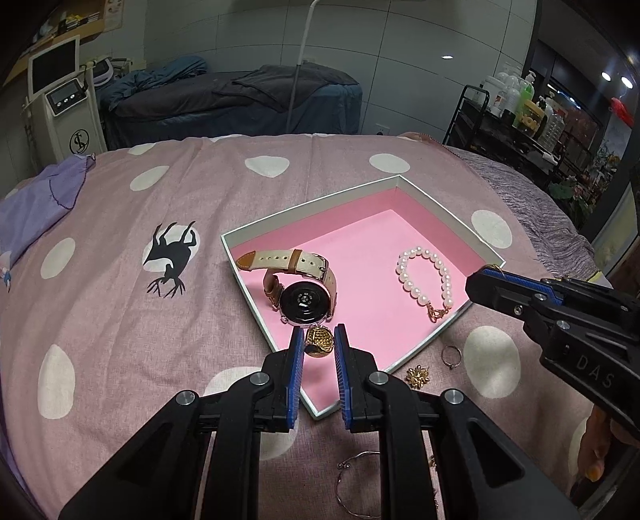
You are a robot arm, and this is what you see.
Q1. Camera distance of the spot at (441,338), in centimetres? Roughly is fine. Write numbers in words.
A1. eighteen centimetres

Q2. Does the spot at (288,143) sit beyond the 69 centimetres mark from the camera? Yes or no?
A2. no

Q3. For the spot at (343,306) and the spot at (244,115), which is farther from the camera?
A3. the spot at (244,115)

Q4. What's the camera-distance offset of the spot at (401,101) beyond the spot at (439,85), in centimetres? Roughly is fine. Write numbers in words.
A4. sixteen centimetres

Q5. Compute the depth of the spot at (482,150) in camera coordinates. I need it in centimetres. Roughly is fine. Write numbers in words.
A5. sixty centimetres

